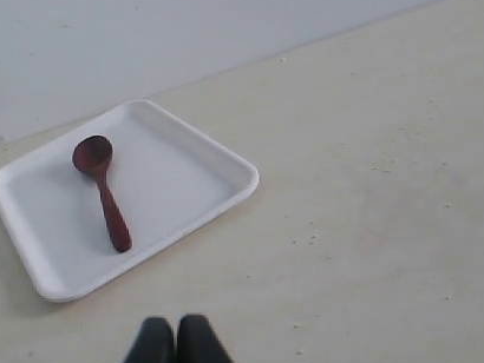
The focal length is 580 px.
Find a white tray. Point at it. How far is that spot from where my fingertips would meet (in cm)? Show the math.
Where the fingertips would meet: at (174, 357), depth ≈ 12.0 cm
White tray: at (174, 179), depth ≈ 51.9 cm
Forward = object depth - fingertip depth = 51.9 - 12.0 = 39.9 cm
Right of the fingertips ≈ -0.3 cm
Down from the fingertips ≈ -5.3 cm
Total distance = sqrt(forward^2 + right^2 + down^2) = sqrt(39.9^2 + (-0.3)^2 + (-5.3)^2) = 40.3 cm
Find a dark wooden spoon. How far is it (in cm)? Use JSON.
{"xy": [92, 153], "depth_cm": 57.8}
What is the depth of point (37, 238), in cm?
50.8
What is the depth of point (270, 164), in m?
0.495
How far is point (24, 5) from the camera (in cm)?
61.1
